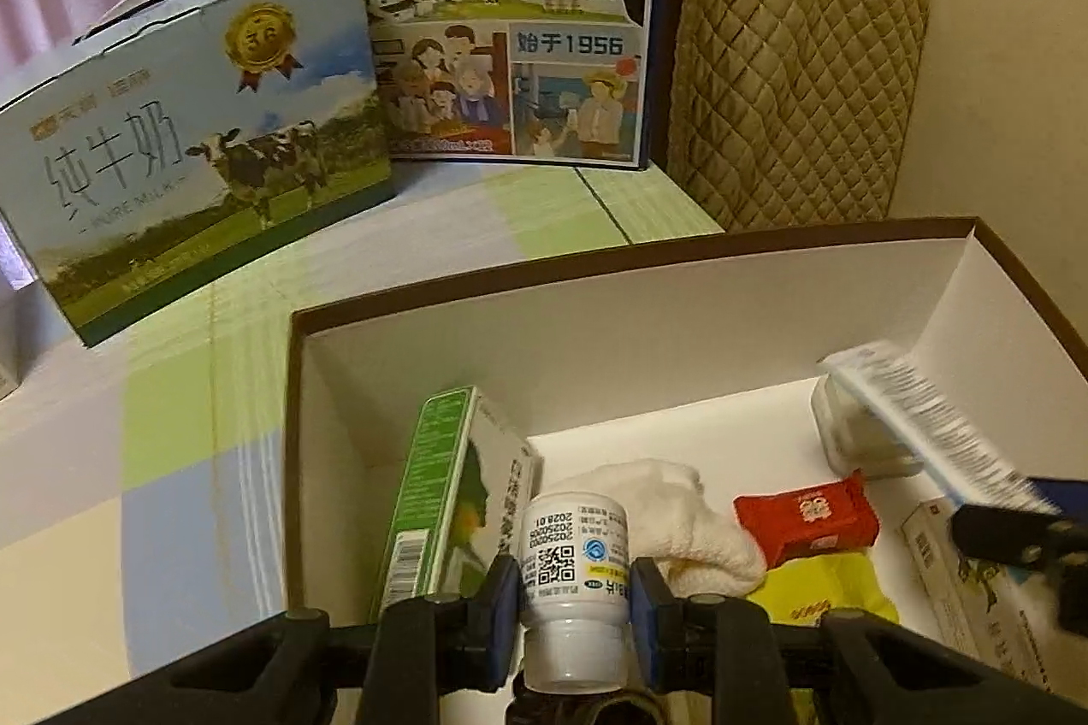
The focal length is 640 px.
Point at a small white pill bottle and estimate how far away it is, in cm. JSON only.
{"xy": [574, 541], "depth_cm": 14.6}
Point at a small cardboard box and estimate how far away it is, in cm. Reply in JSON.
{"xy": [212, 124], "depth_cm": 33.1}
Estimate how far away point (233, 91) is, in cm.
32.4
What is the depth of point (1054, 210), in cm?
58.2
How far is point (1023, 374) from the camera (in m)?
0.277
